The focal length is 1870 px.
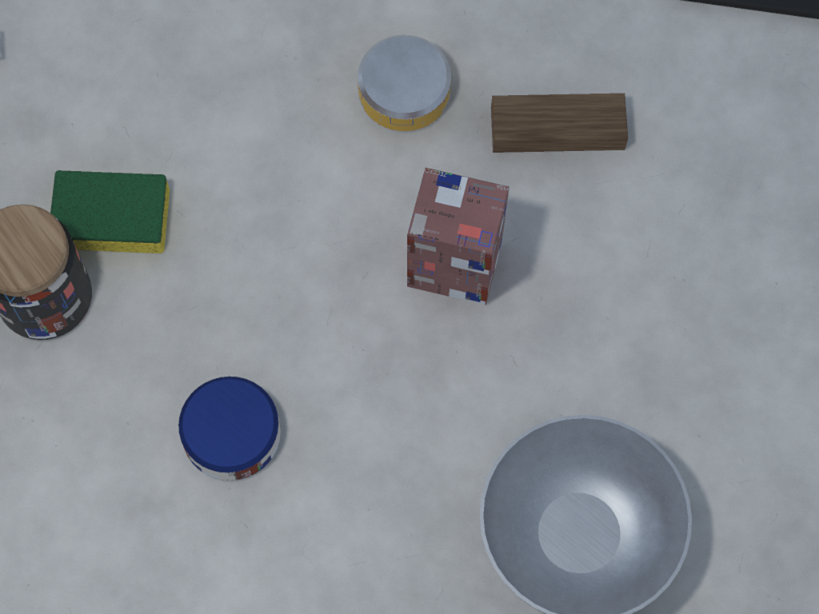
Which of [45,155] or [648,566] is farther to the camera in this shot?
[45,155]

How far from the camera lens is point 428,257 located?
1581 mm

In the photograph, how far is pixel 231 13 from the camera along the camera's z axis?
1.754 metres

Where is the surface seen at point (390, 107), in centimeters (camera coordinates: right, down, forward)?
(-1.7, -18.0, 168.4)

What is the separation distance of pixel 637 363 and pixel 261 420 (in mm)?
333

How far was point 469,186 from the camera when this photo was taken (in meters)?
1.558

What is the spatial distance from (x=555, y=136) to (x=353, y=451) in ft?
1.113

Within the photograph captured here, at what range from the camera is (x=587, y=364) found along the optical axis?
1639mm

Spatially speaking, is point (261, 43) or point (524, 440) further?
point (261, 43)

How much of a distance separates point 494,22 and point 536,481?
0.447 m

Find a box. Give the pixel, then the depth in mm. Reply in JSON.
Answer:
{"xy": [456, 235], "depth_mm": 1544}

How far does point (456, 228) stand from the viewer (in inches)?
60.85

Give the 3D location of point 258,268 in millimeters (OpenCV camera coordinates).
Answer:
(-135, -35, 1668)

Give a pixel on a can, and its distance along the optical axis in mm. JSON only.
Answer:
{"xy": [229, 428], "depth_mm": 1582}

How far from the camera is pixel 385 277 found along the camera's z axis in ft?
5.466

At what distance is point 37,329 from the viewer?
1613 mm

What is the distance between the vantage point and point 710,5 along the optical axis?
1759mm

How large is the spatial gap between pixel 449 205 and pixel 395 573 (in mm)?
313
